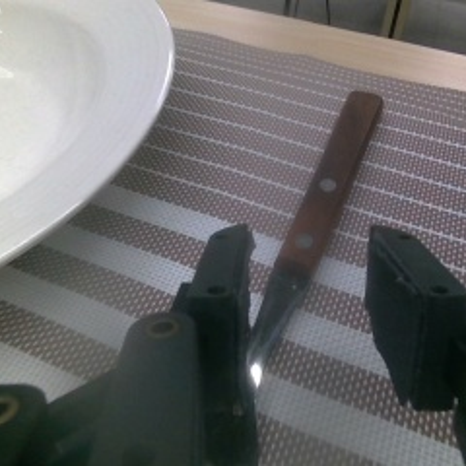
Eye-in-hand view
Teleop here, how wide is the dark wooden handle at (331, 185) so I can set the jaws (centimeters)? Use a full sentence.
In reality, the dark wooden handle at (331, 185) is 1.4 cm wide.
